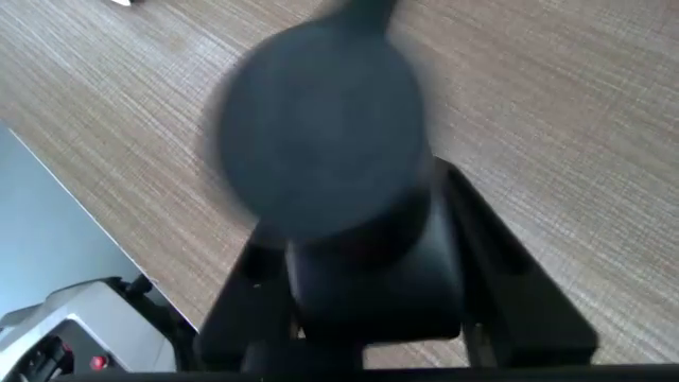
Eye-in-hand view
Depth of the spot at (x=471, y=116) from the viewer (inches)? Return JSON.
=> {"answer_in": 7.1}
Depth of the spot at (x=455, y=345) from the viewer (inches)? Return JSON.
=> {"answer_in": 6.2}
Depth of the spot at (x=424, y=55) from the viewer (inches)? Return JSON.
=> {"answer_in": 7.7}
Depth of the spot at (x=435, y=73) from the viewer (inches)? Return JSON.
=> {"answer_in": 7.5}
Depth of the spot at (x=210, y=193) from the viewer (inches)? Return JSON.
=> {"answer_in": 7.8}
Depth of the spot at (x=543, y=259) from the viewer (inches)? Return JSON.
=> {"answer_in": 6.2}
